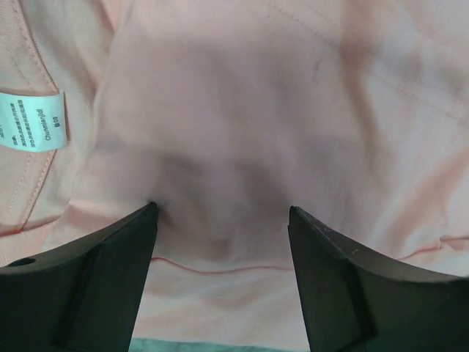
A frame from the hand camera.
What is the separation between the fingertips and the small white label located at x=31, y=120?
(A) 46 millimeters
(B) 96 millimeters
B

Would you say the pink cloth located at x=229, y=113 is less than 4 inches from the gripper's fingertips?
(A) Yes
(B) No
A

